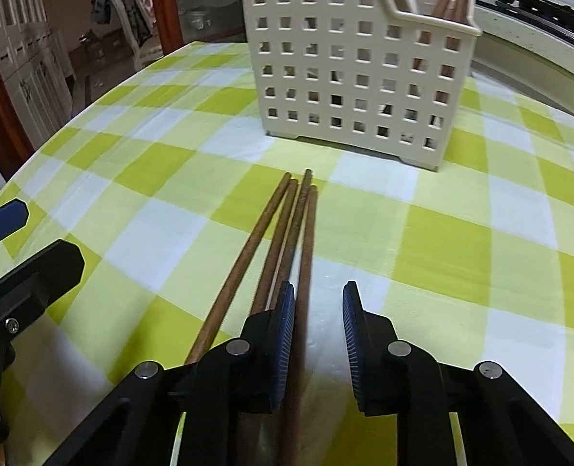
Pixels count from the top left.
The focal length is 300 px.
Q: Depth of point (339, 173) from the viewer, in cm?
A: 20.0cm
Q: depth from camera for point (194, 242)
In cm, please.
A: 17.5cm
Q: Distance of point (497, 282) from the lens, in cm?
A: 13.5cm
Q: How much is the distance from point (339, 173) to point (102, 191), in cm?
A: 19.5cm
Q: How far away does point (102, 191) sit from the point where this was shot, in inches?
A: 8.6in
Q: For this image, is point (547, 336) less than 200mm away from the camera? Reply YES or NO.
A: YES
